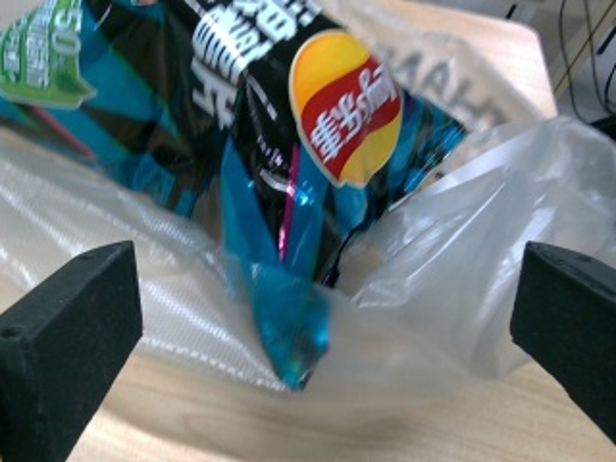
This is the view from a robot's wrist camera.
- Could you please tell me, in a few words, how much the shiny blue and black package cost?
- Can't tell from the photo.
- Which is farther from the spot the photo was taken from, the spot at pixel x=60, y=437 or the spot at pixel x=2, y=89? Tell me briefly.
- The spot at pixel x=2, y=89 is more distant.
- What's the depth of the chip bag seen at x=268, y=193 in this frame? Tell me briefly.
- About 5.1 in from the camera.
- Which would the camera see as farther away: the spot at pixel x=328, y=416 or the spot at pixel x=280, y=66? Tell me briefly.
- The more distant is the spot at pixel x=328, y=416.
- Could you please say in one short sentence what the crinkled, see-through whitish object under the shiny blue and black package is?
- It is a translucent bag.
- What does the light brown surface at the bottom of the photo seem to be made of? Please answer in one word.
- Wood
